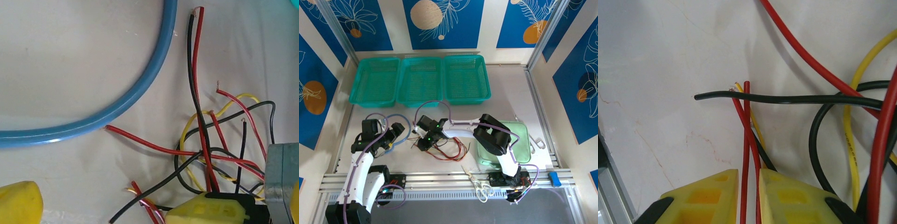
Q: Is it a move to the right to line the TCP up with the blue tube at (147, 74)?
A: no
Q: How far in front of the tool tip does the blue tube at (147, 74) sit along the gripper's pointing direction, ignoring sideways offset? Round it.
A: ~10 cm
